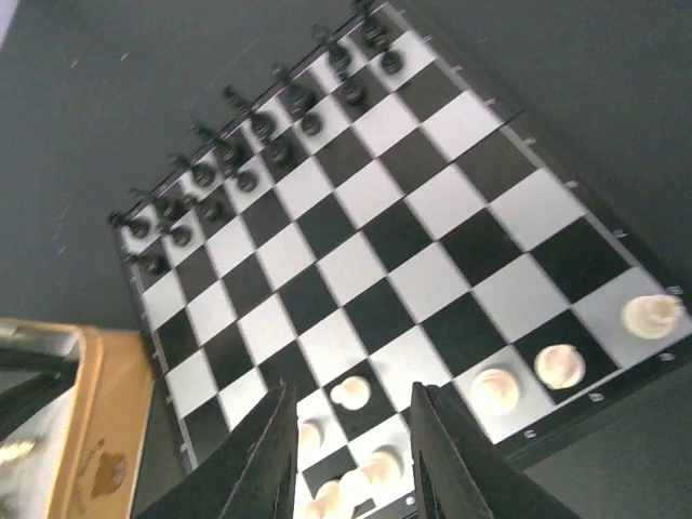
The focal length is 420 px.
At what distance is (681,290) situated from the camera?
0.568 feet

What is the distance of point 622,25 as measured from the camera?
227mm

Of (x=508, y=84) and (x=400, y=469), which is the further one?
(x=508, y=84)

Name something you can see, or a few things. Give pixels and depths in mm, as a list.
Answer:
- board (368, 249): 238 mm

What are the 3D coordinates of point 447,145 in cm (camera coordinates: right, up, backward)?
(5.8, 6.4, -23.4)

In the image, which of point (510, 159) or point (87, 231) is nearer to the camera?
point (510, 159)

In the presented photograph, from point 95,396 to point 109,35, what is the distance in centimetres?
39.5

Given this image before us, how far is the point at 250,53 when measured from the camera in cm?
34.7

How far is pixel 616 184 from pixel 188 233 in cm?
26.0

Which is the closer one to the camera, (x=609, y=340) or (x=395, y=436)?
(x=609, y=340)

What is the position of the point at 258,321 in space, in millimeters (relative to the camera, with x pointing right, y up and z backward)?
(-50, -37, -256)

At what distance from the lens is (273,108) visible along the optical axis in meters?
0.295

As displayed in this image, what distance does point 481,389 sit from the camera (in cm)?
19.1

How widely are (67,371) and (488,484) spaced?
0.331m

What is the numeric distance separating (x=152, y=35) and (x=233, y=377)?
358 mm

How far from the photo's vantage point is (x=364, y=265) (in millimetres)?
236

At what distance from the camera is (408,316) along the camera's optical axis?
0.717 feet

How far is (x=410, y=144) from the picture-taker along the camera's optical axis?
24.4 centimetres
